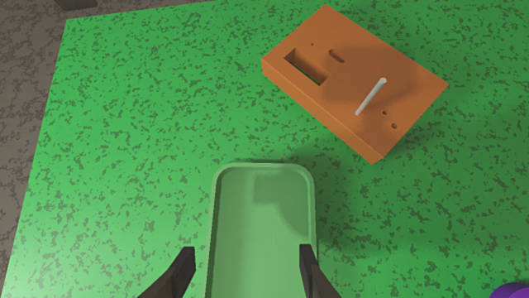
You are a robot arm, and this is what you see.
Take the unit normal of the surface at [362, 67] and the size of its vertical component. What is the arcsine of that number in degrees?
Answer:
90°
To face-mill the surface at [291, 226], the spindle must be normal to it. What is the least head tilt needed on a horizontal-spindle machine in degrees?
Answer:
90°
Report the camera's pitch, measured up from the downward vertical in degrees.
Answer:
17°
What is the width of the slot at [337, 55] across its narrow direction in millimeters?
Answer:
12 millimeters
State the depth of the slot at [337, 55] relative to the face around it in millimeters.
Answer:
7 millimeters
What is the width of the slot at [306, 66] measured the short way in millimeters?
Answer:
25 millimeters
